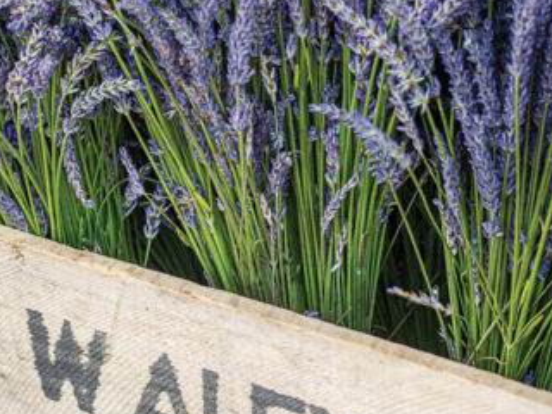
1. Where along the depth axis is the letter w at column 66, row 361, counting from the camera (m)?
Roughly 1.10 m from the viewpoint.
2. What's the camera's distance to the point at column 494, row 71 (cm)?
Close to 102 cm.
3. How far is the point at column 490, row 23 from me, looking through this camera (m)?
The camera is 1.03 m from the point at column 490, row 23.
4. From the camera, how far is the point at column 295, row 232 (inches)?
I'd estimate 44 in.
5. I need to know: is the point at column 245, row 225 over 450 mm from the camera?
Yep.
